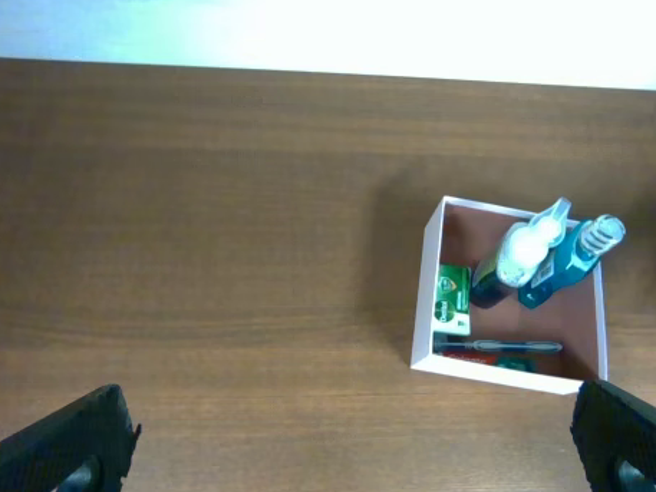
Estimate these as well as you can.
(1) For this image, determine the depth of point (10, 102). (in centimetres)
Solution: 67.5 cm
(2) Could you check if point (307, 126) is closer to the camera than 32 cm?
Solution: No
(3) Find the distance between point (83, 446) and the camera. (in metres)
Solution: 0.083 m
